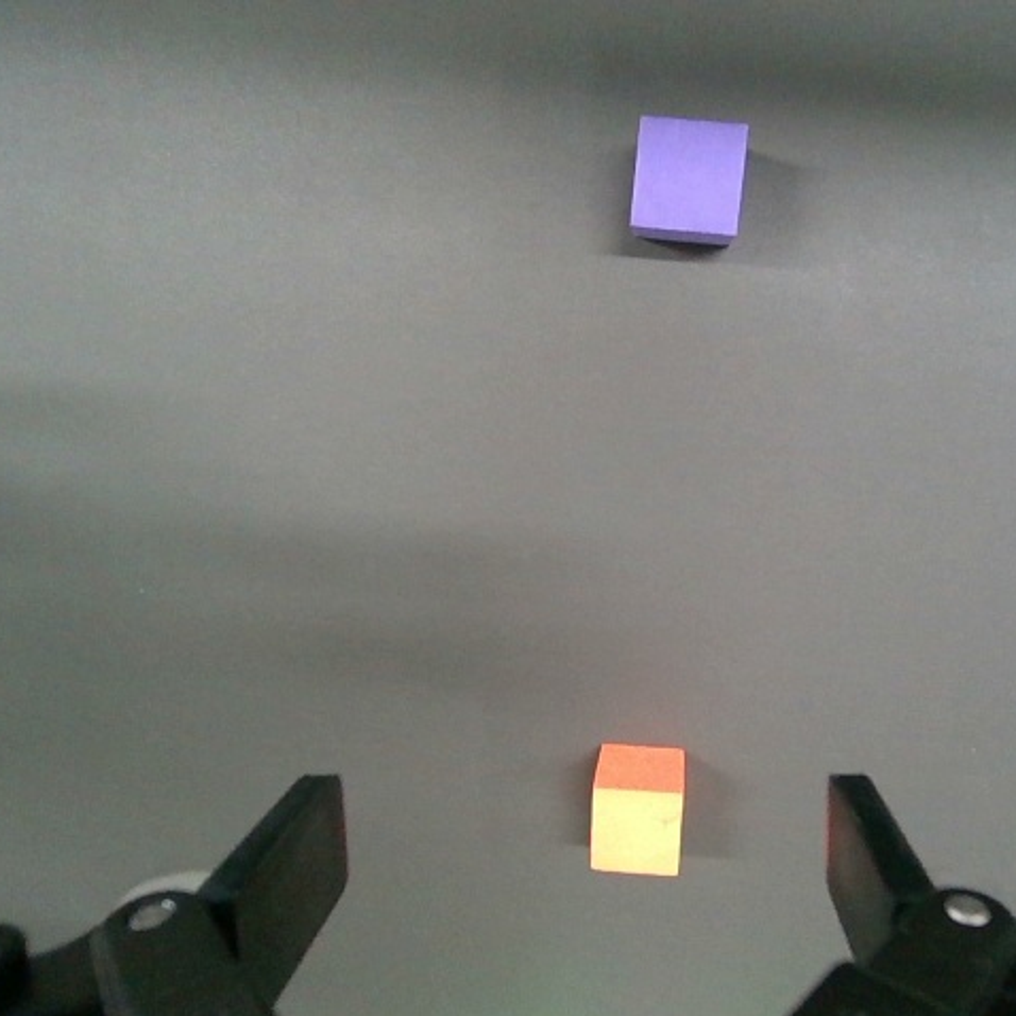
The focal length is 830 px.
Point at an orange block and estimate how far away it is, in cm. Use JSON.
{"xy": [640, 781], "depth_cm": 55.8}
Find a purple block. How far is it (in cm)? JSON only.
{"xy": [691, 160], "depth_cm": 46.2}
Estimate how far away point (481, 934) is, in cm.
64.5
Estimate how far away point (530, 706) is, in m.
0.60
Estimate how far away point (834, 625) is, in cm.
57.2
